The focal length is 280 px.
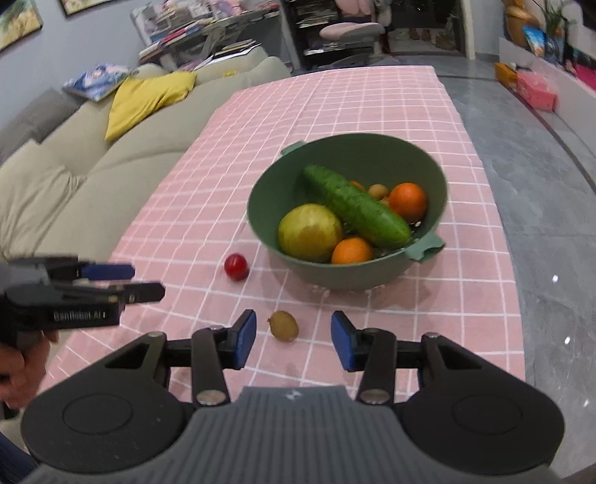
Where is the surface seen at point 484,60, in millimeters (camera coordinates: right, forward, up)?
(1800, 1706, 1806)

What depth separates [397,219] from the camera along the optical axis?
229mm

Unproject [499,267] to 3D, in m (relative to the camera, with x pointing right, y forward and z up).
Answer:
(0.217, 0.237, -0.018)

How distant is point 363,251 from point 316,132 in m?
0.34

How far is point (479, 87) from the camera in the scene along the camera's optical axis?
52.62 inches

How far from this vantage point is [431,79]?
578 mm

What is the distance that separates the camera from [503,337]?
19.4cm

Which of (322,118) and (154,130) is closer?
(322,118)

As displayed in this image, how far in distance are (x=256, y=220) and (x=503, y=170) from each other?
107.1 centimetres

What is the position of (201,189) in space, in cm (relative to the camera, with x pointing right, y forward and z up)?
(-17.1, 48.0, 11.1)

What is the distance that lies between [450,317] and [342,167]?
0.21m

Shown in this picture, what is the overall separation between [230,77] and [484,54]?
7.942 ft

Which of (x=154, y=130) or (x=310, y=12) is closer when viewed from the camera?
(x=154, y=130)

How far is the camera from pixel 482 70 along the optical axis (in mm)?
1538

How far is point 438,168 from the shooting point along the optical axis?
0.23 metres

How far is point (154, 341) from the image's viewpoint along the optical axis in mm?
83

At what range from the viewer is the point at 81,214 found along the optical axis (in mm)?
604

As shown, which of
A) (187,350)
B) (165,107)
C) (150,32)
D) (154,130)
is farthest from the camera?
(150,32)

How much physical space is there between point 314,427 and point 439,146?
0.46 metres

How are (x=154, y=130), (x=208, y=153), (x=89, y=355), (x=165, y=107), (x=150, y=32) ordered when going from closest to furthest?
(x=89, y=355) < (x=208, y=153) < (x=154, y=130) < (x=165, y=107) < (x=150, y=32)

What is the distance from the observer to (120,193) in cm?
60.5

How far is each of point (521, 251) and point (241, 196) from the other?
792 millimetres

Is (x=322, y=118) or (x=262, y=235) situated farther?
(x=322, y=118)
